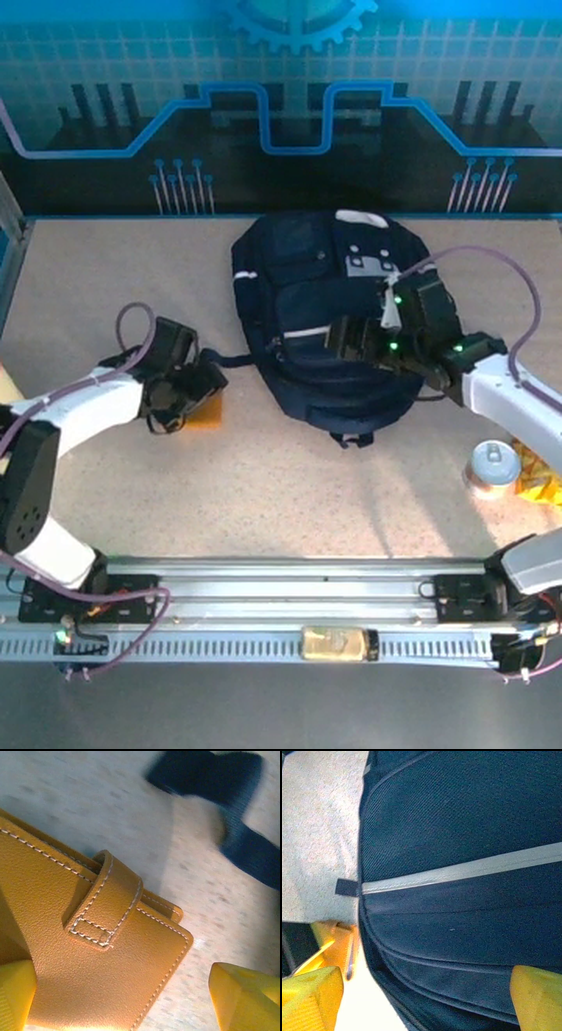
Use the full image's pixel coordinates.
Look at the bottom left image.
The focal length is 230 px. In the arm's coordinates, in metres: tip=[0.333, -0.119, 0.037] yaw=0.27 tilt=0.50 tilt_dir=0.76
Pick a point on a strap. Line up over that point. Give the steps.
Strap: at (258, 844)
Where the gripper would land: (113, 964)
Error right in the picture ≈ 0.104 m
Error up in the picture ≈ 0.049 m
Picture right, in the arm's axes = (cos(yaw), sin(yaw)) = (cos(0.27), sin(0.27)) = (0.964, 0.267)
Picture up, in the arm's axes = (-sin(yaw), cos(yaw)) = (-0.267, 0.964)
Move = error right × picture right + error up × picture up = 0.104 × (0.964, 0.267) + 0.049 × (-0.267, 0.964) = (0.087, 0.075) m
Goal = tip + move = (0.333, -0.119) + (0.087, 0.075) = (0.420, -0.044) m
Length of the move = √(0.087² + 0.075²) = 0.115 m
Lined up already (within 0.02 m)? 0.115 ≥ 0.02, so no
